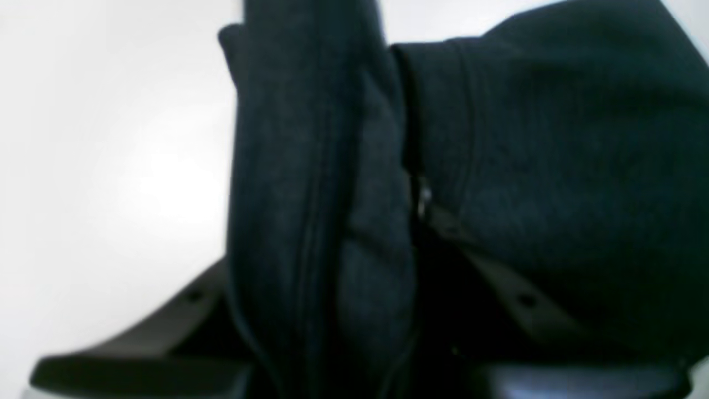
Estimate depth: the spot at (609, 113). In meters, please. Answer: I'd say 0.125 meters.
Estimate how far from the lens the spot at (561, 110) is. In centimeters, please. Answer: About 12.4 centimeters.
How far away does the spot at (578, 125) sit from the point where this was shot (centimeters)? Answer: Close to 12.4 centimeters.
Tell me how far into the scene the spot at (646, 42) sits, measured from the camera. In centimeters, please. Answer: Its depth is about 13.1 centimeters.
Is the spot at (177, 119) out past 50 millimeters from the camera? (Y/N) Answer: Y
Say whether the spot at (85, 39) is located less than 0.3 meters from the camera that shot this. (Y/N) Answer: Y
